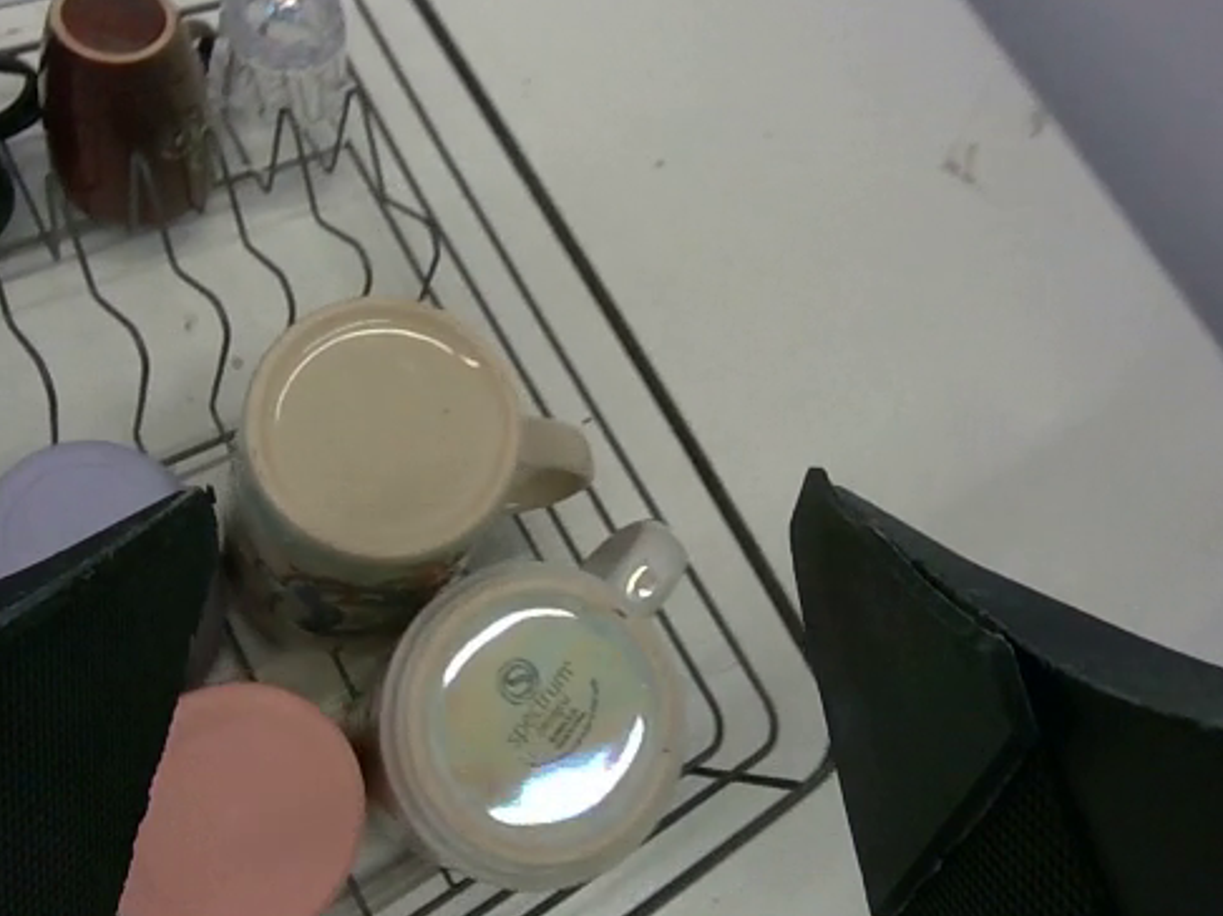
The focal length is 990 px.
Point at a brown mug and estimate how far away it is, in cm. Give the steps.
Location: (124, 74)
Endpoints: (44, 98), (205, 98)
Size in pixels = 205 - 44 = 161 px
Real size: about 5.6 cm
Distance = focal length * real size / size in pixels = 990 * 5.6 / 161 = 34.4 cm
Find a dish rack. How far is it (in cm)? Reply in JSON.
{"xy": [79, 328], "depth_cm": 40.8}
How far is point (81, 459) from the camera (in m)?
0.264
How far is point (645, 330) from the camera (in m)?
0.486
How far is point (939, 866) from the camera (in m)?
0.094
